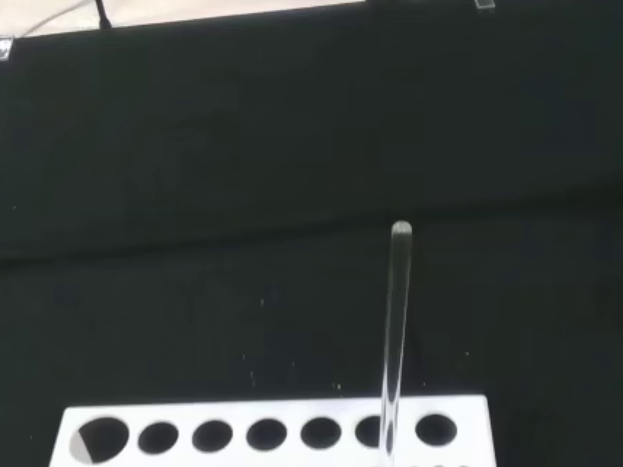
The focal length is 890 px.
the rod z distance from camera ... 382 mm
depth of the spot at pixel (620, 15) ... 904 mm
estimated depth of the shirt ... no shirt in this image
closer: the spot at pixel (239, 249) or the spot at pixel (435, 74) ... the spot at pixel (239, 249)
